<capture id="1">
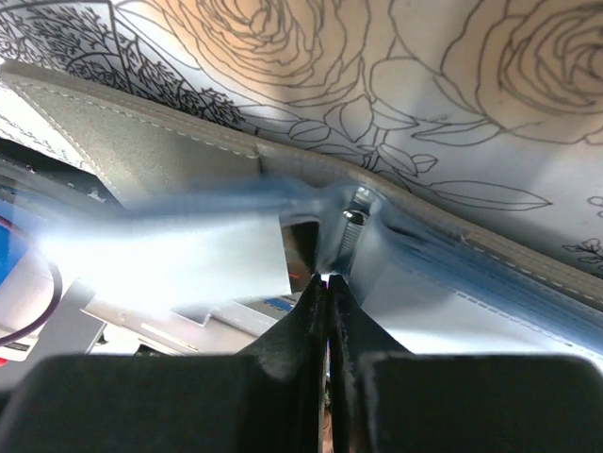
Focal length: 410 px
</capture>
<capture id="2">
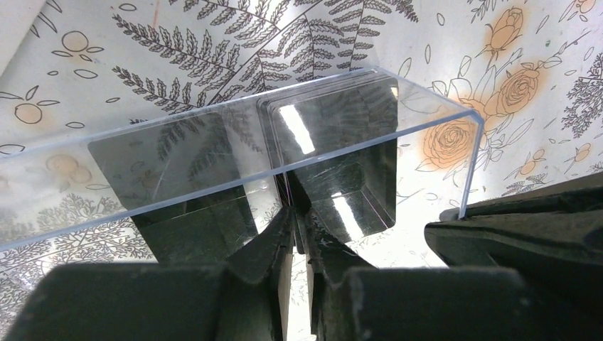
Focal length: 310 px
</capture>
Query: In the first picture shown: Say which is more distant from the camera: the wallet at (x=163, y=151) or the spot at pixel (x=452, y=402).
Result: The wallet at (x=163, y=151)
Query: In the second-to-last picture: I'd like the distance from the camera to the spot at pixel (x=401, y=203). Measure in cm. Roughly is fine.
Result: ~8 cm
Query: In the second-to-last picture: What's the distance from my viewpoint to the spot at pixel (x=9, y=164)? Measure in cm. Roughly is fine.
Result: ~23 cm
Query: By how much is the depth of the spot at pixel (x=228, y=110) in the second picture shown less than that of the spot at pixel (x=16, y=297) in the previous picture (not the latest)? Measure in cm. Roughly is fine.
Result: 48 cm
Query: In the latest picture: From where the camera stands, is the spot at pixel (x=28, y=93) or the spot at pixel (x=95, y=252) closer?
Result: The spot at pixel (x=28, y=93)
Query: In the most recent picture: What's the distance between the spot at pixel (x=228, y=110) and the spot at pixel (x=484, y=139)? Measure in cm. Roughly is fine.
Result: ~15 cm
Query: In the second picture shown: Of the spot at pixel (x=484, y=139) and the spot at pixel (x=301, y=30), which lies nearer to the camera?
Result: The spot at pixel (x=301, y=30)
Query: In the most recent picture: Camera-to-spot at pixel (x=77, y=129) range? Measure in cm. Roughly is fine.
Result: ~12 cm
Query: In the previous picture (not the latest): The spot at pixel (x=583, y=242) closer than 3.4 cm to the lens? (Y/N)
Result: N
